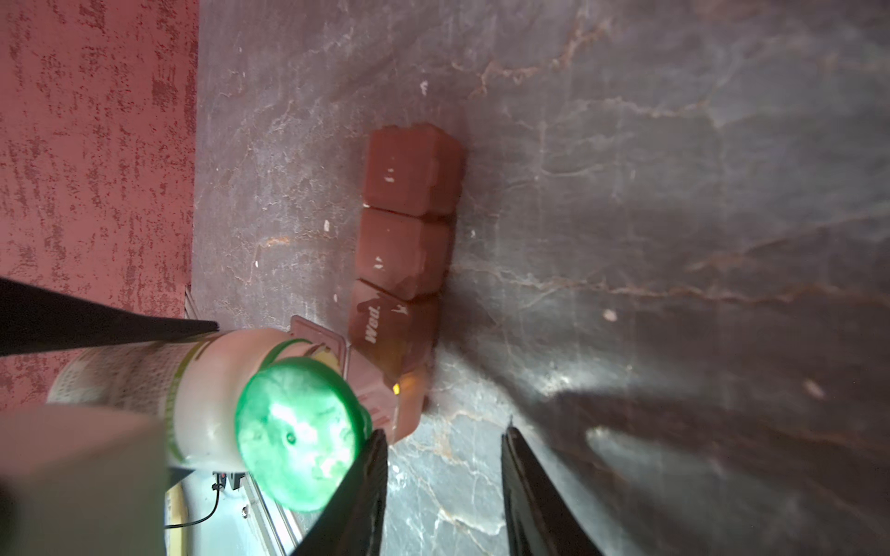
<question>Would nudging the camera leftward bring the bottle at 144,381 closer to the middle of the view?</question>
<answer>yes</answer>
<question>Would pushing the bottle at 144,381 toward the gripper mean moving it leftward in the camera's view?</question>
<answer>no</answer>
